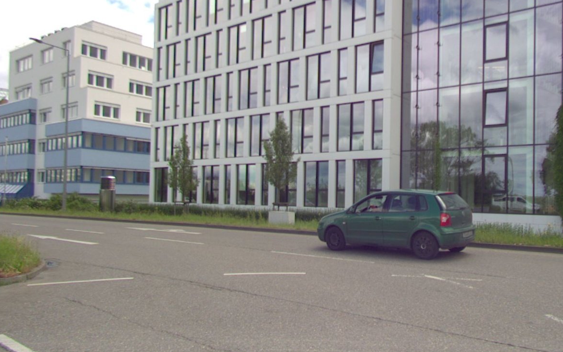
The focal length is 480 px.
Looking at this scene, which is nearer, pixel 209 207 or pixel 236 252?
pixel 236 252

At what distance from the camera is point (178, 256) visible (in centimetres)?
1124

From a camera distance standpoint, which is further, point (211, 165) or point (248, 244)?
point (211, 165)

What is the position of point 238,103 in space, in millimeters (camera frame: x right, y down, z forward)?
(-3206, -5334, 37328)

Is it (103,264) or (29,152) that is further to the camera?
(29,152)

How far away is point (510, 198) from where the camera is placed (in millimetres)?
24269

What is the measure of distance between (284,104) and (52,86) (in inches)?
1599

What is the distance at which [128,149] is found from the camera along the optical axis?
60.3 meters

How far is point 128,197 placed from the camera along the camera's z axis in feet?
196

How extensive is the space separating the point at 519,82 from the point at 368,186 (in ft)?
33.5

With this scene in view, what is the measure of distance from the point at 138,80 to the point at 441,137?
150 feet

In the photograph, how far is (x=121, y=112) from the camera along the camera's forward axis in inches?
2338

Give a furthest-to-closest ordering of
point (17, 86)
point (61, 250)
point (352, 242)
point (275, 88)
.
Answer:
point (17, 86) > point (275, 88) > point (61, 250) > point (352, 242)

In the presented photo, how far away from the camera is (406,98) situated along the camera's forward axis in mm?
29110

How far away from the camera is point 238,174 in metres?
37.2

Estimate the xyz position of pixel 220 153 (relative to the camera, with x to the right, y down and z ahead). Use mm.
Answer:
(-4622, -1702, 38246)

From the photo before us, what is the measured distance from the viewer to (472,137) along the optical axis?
30243mm

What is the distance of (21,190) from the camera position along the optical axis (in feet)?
209

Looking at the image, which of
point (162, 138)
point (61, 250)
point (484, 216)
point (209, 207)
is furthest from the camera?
point (162, 138)

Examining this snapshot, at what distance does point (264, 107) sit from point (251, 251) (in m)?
24.5

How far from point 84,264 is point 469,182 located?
25.6 m

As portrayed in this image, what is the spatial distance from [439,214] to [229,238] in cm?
736

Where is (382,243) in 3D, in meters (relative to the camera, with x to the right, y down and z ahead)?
(2.26, 1.47, 10.51)
